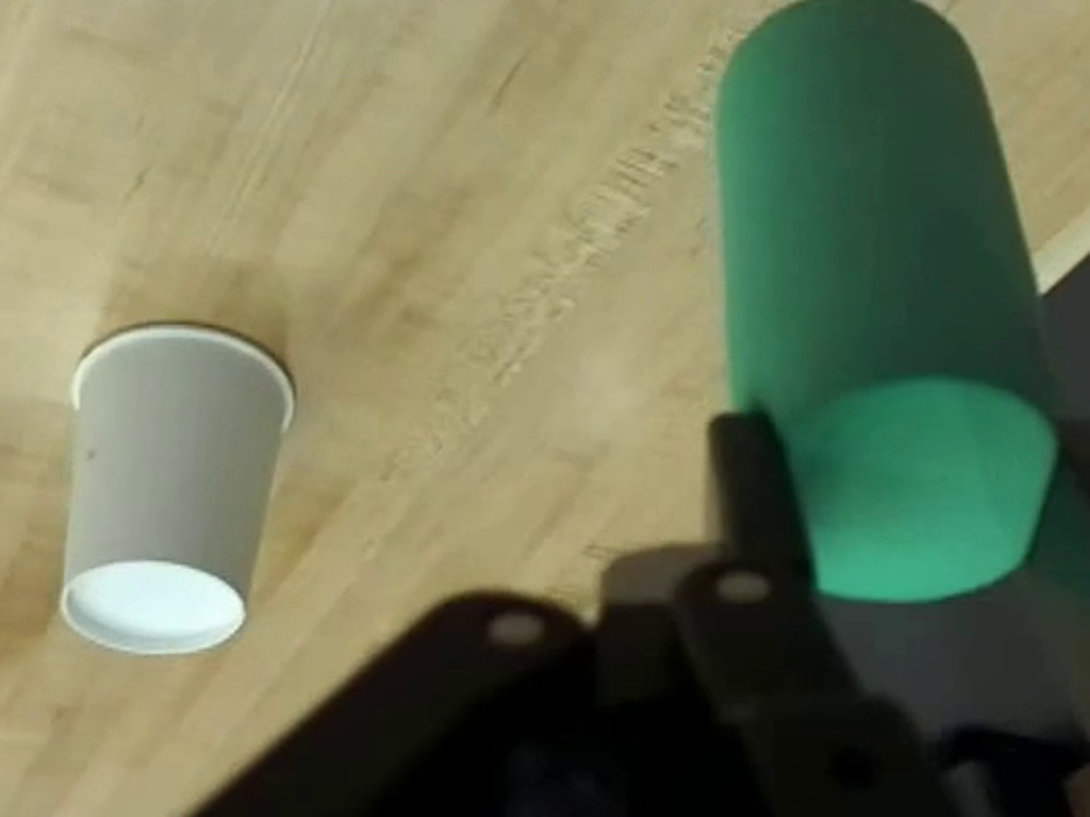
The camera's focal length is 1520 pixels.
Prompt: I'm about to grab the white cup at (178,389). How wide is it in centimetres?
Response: 6 centimeters

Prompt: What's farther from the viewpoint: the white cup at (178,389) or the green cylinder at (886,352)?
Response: the white cup

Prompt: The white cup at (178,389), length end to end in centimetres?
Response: 11 centimeters

